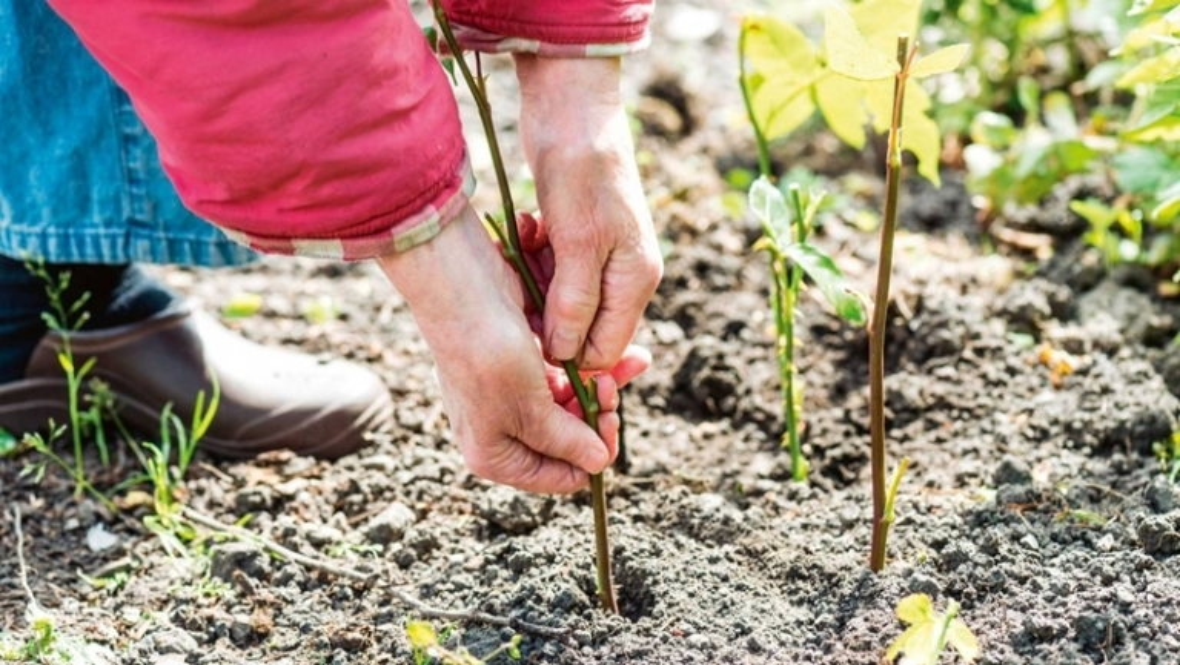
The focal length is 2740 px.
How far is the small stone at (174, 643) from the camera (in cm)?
152.1
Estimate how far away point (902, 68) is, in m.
1.402
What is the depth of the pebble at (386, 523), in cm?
161.3
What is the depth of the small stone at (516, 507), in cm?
160.9
